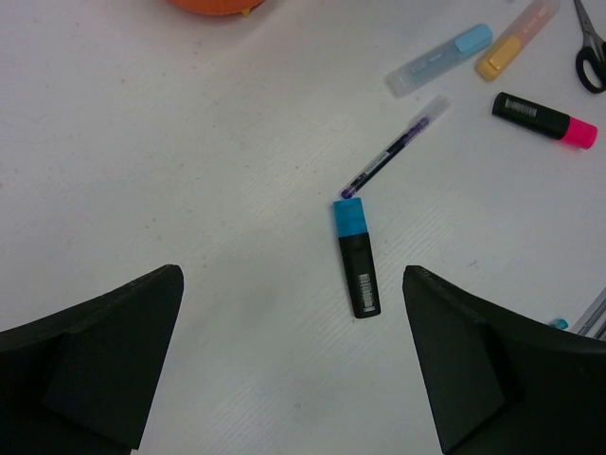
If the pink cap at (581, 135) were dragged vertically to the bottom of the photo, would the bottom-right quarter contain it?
Yes
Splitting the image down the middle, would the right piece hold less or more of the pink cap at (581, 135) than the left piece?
More
